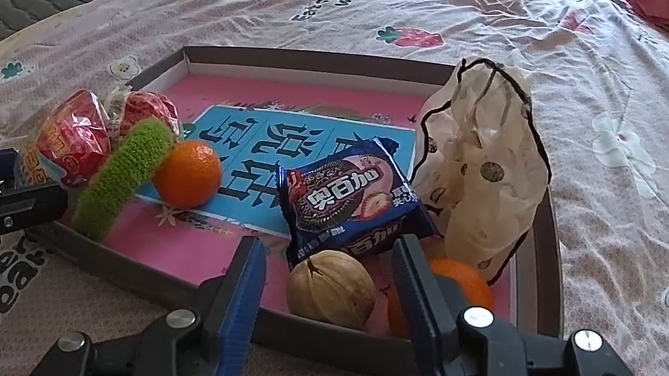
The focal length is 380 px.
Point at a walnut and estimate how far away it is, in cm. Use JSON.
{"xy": [330, 296], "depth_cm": 12.5}
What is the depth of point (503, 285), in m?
0.153
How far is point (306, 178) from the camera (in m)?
0.176
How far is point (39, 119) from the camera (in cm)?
29.4
